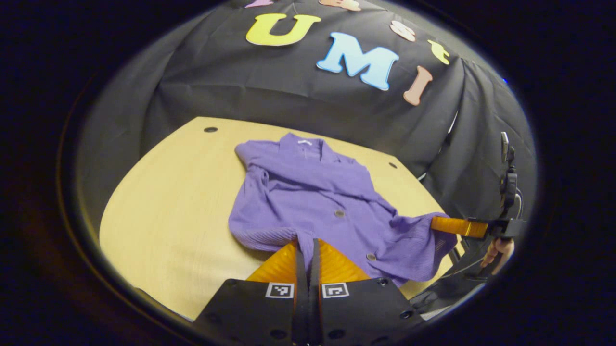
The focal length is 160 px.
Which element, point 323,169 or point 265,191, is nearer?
point 265,191

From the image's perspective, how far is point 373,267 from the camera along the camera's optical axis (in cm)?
23.3

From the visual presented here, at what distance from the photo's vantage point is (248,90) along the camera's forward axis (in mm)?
591

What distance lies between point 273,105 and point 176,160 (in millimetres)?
516

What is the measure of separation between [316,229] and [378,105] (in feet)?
2.452

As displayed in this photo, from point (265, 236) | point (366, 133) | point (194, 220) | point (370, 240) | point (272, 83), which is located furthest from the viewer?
point (366, 133)

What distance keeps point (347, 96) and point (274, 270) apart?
78.0 cm

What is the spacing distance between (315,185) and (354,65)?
66.5 centimetres

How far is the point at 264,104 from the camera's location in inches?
25.36

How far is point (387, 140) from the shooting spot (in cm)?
83.6

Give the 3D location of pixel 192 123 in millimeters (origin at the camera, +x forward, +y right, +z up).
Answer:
(542, -549, 290)

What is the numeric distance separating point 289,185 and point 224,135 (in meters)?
0.386

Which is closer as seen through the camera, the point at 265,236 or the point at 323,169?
the point at 265,236

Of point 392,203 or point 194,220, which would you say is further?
point 392,203

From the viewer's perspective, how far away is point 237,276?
0.169m

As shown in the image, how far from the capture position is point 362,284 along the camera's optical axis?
58 mm

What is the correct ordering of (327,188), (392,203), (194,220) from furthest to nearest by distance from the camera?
1. (392,203)
2. (327,188)
3. (194,220)

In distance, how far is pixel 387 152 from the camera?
35.48 inches

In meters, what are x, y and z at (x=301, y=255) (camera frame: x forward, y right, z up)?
(0.106, -0.005, -0.070)

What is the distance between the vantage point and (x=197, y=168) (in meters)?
0.332

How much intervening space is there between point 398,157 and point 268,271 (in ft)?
3.585

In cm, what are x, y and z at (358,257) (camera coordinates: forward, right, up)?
(25.2, 10.1, -18.2)

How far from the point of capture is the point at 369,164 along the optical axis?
666 mm
